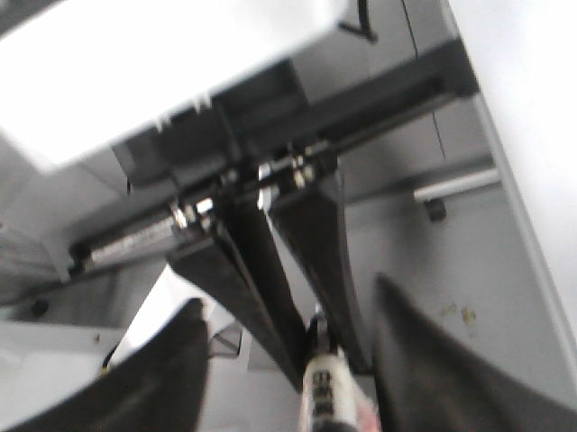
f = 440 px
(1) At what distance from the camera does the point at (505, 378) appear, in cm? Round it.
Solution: 7 centimeters
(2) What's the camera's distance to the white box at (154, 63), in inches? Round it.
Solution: 4 inches
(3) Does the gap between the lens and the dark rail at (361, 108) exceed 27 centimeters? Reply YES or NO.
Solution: NO
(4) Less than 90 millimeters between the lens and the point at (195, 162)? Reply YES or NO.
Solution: NO
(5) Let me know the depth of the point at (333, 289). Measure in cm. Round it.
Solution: 16 centimeters
